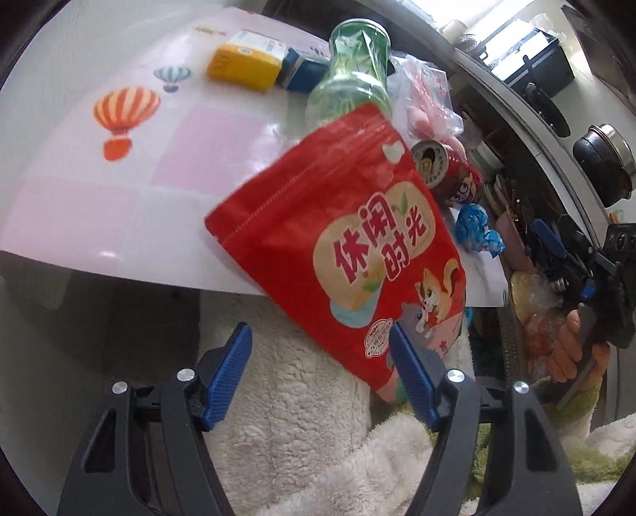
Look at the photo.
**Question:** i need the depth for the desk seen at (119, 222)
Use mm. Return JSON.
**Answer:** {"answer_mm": 92}

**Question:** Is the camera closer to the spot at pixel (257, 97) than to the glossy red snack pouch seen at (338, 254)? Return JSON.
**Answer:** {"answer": false}

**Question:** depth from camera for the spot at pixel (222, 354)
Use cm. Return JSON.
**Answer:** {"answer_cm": 8.3}

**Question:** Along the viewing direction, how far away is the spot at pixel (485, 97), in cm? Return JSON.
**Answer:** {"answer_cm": 62.8}

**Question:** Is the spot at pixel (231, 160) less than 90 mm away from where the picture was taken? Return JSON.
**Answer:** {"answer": false}

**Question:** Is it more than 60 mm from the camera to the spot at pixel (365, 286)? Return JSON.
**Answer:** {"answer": true}

